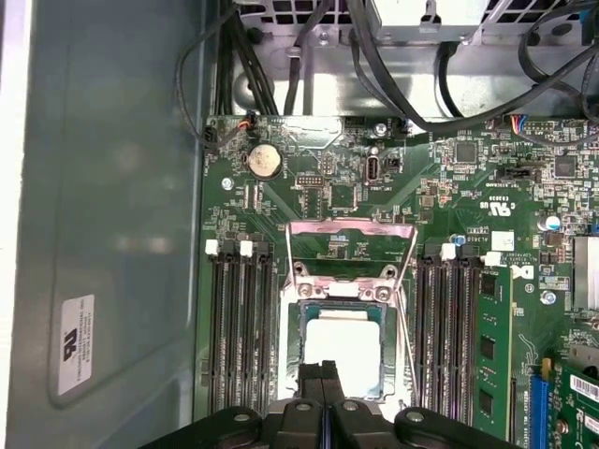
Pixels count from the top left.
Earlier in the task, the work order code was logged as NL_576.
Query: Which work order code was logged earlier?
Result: NL_576
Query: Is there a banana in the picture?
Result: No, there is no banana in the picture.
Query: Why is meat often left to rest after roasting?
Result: Resting lets the juices settle back through the meat so it stays moist when cut.
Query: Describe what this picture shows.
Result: A black gripper is positioned over a green circuit board with a processor socket, memory slots and black cables inside a metal computer case.
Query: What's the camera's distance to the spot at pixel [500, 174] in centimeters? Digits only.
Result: 22.2
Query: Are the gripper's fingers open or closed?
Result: The gripper's fingers are closed.
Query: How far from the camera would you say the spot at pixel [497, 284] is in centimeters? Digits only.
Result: 19.7
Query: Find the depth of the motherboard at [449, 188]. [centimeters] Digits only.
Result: 22.4
